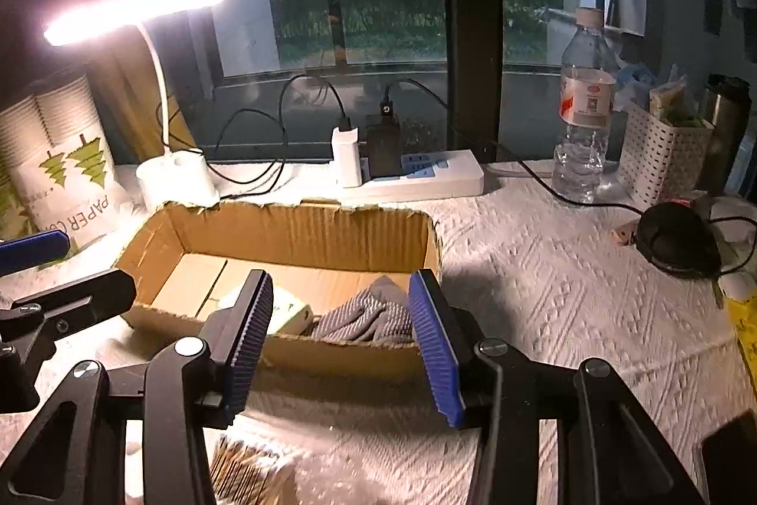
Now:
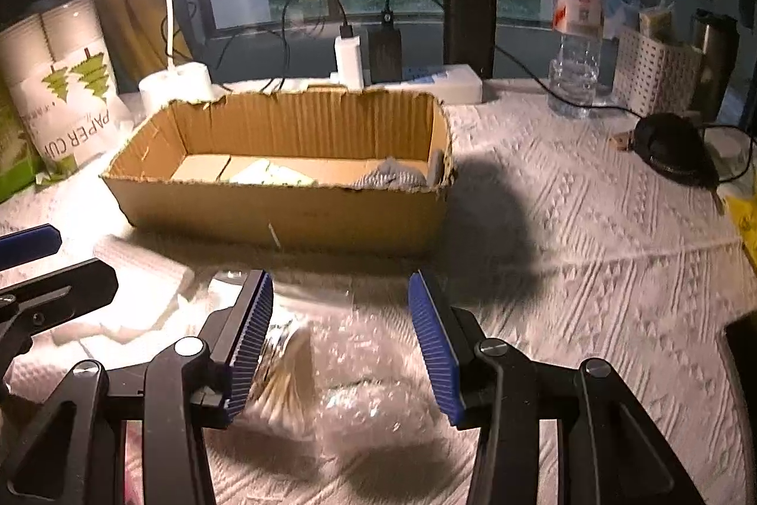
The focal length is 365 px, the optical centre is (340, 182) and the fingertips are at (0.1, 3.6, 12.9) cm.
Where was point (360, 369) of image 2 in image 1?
out of view
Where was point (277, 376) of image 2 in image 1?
[266, 500]
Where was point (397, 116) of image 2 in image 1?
[392, 233]
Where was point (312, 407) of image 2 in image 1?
out of view
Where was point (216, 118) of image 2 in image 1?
[211, 223]
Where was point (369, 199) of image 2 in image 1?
[354, 352]
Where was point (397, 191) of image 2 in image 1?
[380, 347]
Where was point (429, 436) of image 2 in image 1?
out of view
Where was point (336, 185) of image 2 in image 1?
[323, 338]
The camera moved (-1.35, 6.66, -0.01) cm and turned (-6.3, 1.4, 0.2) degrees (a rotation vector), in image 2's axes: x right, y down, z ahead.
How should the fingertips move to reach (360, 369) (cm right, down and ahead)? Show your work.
Match in image 1: out of view, so can't triangulate
Estimated depth ≈ 15.3 cm
Right of the camera ≈ 0.9 cm
Down from the camera ≈ 8.7 cm
Offset = (right, down, depth) - fingertips = (0.9, 8.7, 15.3) - (0.1, 3.6, 12.9) = (0.8, 5.1, 2.4) cm
Between the fingers? no
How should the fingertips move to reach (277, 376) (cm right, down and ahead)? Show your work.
Match in image 1: (266, 500)
Lens distortion: too large to triangulate
Estimated depth ≈ 15.5 cm
Right of the camera ≈ -3.0 cm
Down from the camera ≈ 9.3 cm
Offset = (right, down, depth) - fingertips = (-3.0, 9.3, 15.5) - (0.1, 3.6, 12.9) = (-3.1, 5.7, 2.6) cm
Between the fingers? no
